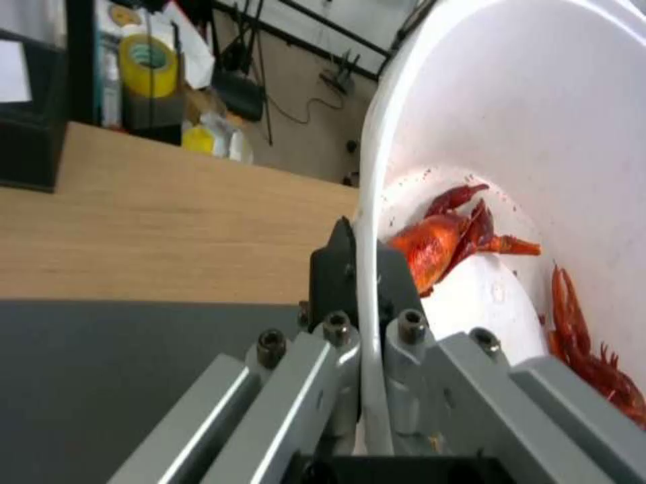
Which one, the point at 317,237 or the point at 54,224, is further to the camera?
the point at 317,237

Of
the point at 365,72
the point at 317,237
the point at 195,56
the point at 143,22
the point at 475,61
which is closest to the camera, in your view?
the point at 475,61

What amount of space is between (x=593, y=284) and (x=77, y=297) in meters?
0.53

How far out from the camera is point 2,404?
0.33m

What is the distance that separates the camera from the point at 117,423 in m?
0.37

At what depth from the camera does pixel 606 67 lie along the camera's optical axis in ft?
0.58

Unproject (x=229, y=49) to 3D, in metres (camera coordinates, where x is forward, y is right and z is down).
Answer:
(2.138, -0.616, -0.956)

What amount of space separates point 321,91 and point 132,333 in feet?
8.32

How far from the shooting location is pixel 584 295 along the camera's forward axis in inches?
8.58

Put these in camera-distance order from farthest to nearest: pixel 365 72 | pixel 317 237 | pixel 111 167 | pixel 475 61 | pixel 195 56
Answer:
pixel 365 72, pixel 195 56, pixel 317 237, pixel 111 167, pixel 475 61

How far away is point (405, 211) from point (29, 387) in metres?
0.41

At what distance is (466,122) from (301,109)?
2353 millimetres

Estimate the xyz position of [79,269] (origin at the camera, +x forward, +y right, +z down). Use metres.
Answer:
(0.425, -0.322, 0.026)

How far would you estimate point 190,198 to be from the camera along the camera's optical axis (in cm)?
56.5

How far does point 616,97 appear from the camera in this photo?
0.597 ft

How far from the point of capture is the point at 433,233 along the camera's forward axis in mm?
202

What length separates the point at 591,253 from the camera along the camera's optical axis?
214 millimetres

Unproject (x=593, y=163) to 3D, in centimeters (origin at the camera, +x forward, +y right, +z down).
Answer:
(20.1, 16.9, -3.7)

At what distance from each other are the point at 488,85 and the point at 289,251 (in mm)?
461

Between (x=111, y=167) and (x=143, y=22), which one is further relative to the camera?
(x=143, y=22)

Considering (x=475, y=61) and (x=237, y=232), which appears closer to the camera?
(x=475, y=61)

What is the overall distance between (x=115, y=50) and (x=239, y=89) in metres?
1.25

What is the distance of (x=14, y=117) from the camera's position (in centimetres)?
37.8
